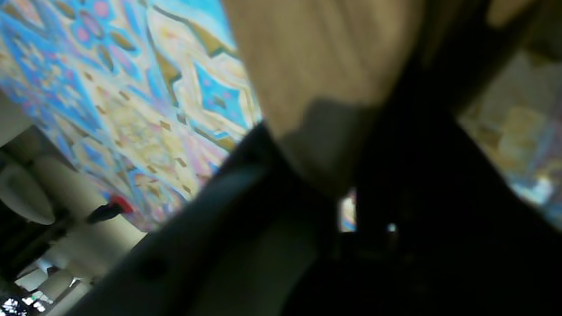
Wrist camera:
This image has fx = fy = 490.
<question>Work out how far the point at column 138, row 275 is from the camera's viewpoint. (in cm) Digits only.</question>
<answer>6.9</answer>
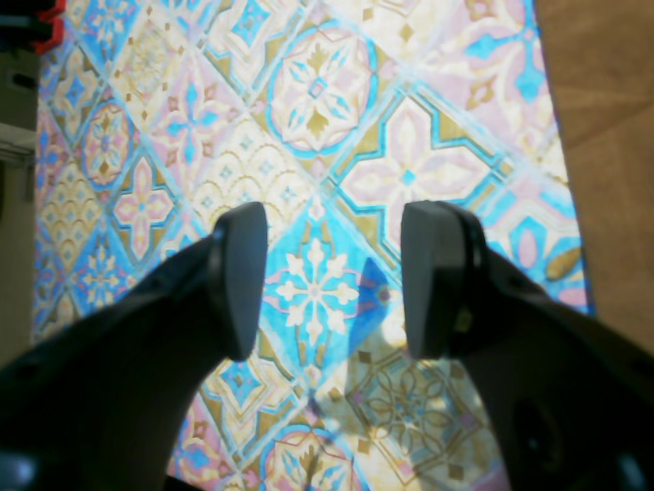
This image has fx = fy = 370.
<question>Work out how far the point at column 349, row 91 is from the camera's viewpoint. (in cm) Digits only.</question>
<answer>23.3</answer>
